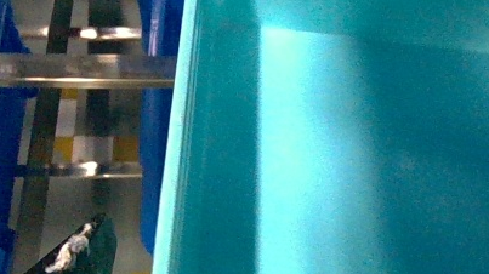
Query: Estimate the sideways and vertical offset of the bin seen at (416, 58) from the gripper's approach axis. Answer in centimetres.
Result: To center the bin seen at (416, 58) on the tool axis, the gripper moves 8.1 centimetres to the right and 5.6 centimetres down.
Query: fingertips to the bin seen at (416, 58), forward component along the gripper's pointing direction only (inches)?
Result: The bin seen at (416, 58): 8.3 inches.
